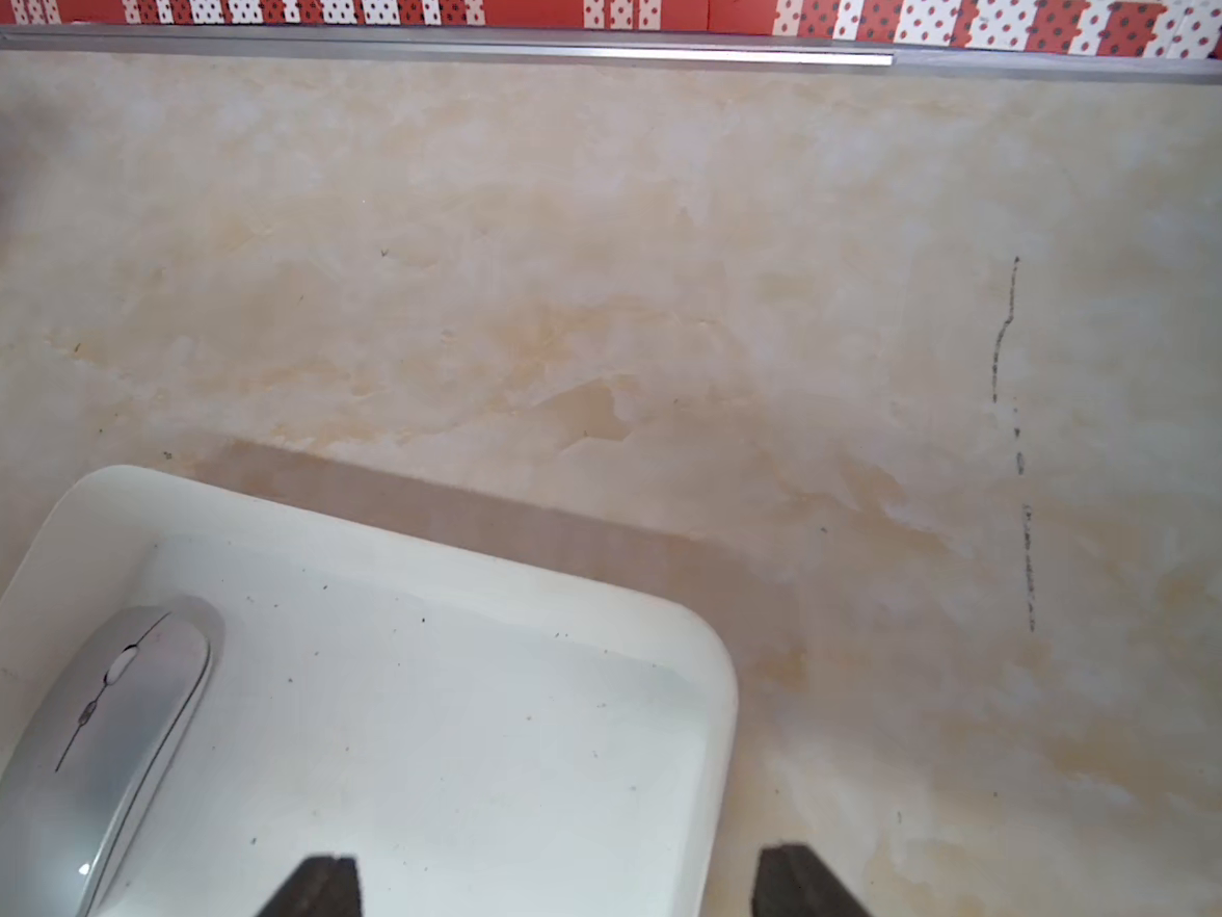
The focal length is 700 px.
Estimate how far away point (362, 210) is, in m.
0.380
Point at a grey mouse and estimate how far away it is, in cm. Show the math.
Pixel: (107, 728)
Edge pixels: (27, 727), (153, 792)
Size in the image = sqrt((153 - 27)**2 + (792 - 727)**2) = 142 px
True size ~ 5.4 cm
Depth = focal length * true size / size in the image = 700 * 5.4 / 142 = 26.6 cm
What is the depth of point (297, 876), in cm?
8.6
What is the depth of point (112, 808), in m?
0.244
